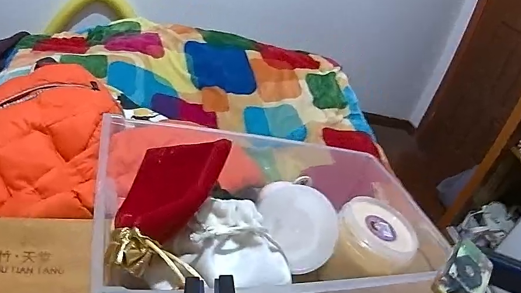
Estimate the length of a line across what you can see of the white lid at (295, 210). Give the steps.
True size: about 6.7 cm
Endpoints: (278, 181), (325, 262)
Size in the image = sqrt((325 - 278)^2 + (262 - 181)^2) = 94 px
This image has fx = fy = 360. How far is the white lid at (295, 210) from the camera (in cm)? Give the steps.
Distance = focal length * true size / size in the image = 360 * 6.7 / 94 = 25.7 cm
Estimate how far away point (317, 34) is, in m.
1.731
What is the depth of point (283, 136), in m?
0.716
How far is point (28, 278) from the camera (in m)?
0.214
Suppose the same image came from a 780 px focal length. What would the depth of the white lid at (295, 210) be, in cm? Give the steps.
Distance = focal length * true size / size in the image = 780 * 6.7 / 94 = 55.6 cm
